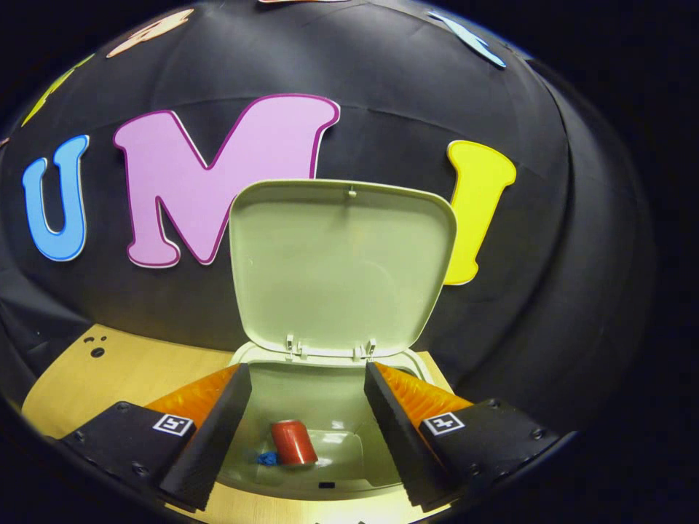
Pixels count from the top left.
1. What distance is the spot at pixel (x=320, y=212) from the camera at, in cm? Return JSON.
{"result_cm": 17.2}
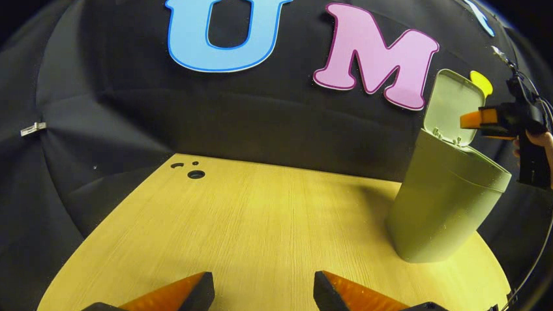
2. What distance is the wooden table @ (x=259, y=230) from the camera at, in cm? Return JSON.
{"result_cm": 40.9}
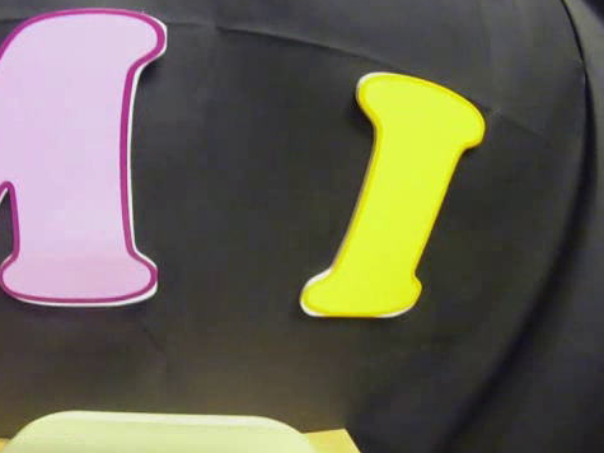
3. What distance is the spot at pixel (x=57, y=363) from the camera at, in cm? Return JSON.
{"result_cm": 34.6}
